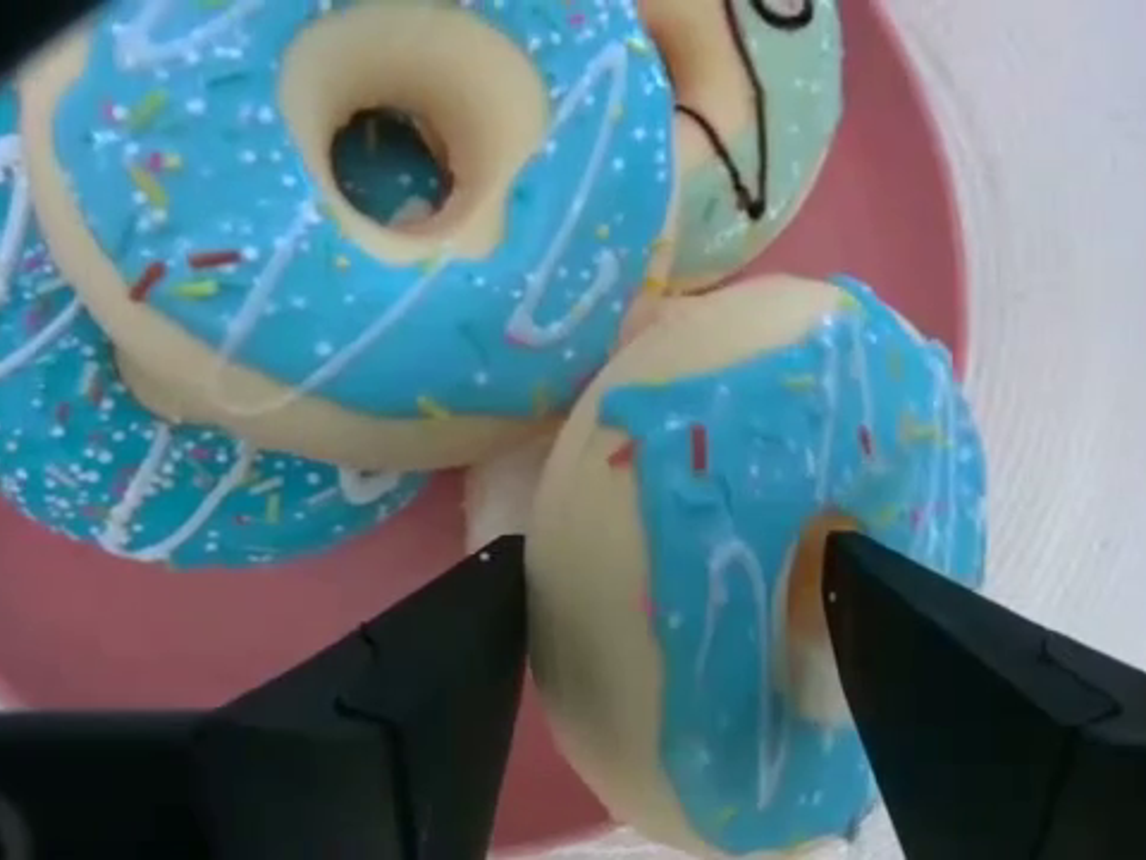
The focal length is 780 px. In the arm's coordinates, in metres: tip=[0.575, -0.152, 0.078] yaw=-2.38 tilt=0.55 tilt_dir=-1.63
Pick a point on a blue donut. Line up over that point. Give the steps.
Blue donut: at (741, 562)
Spot straight below the gripper: (686, 572)
Offset right in the image ≈ -0.002 m
Offset up in the image ≈ 0.004 m
Image right, in the arm's axes = (cos(yaw), sin(yaw)) = (cos(-2.38), sin(-2.38)) = (-0.724, -0.690)
Image up, in the arm's axes = (-sin(yaw), cos(yaw)) = (0.690, -0.724)
Move = offset right × image right + offset up × image up = -0.002 × (-0.724, -0.690) + 0.004 × (0.690, -0.724) = (0.004, -0.002) m
Target = tip + move = (0.575, -0.152) + (0.004, -0.002) = (0.579, -0.154) m
Distance to move = √(0.004² + (-0.002)²) = 0.004 m
Lined up before moving (within 0.02 m)? 0.004 < 0.02, so yes
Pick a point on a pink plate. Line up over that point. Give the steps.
Pink plate: at (130, 634)
Spot straight below the gripper: (686, 572)
Offset right in the image ≈ -0.075 m
Offset up in the image ≈ -0.012 m
Image right, in the arm's axes = (cos(yaw), sin(yaw)) = (cos(-2.38), sin(-2.38)) = (-0.724, -0.690)
Image up, in the arm's axes = (-sin(yaw), cos(yaw)) = (0.690, -0.724)
Move = offset right × image right + offset up × image up = -0.075 × (-0.724, -0.690) + (-0.012) × (0.690, -0.724) = (0.046, 0.060) m
Target = tip + move = (0.575, -0.152) + (0.046, 0.060) = (0.621, -0.092) m
Distance to move = √(0.046² + 0.060²) = 0.076 m
Lined up before moving (within 0.02 m)? 0.076 ≥ 0.02, so no
